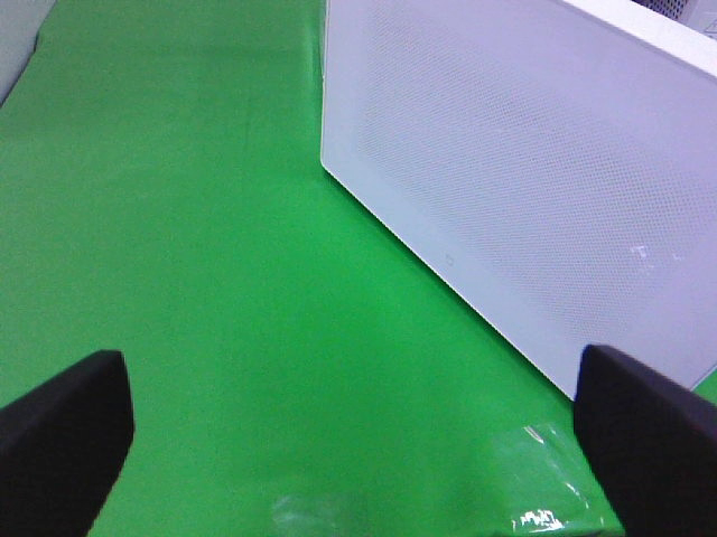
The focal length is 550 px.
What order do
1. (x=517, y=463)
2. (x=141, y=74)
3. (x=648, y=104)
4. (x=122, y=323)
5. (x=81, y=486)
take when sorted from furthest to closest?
(x=141, y=74)
(x=122, y=323)
(x=517, y=463)
(x=648, y=104)
(x=81, y=486)

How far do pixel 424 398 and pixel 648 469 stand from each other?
29.6 cm

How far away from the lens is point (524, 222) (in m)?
0.35

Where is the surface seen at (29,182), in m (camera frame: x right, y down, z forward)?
(-0.298, -0.056, 0.510)

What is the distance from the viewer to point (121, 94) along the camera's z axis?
60.9cm

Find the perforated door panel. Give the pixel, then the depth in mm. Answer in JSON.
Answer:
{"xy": [528, 190], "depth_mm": 336}

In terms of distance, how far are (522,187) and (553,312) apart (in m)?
0.09

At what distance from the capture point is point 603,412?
11.0cm

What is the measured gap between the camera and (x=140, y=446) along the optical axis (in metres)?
0.35

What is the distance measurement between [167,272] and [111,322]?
58 mm

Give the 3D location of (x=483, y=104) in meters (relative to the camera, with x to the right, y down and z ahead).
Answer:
(0.077, -0.085, 0.336)

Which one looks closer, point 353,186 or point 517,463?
point 517,463

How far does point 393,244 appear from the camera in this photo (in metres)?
0.48

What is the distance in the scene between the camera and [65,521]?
9.5 centimetres

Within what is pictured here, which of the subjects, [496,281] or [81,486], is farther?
[496,281]

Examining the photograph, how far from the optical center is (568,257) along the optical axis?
1.091 ft

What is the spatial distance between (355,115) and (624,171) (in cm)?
23.0

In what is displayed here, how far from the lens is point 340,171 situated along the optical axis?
20.07 inches
